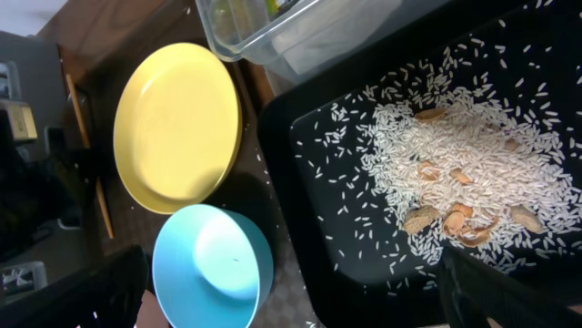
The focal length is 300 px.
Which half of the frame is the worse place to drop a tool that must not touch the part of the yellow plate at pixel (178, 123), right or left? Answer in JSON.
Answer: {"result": "left"}
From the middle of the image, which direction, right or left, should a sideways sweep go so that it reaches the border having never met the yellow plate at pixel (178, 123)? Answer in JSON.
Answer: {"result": "right"}
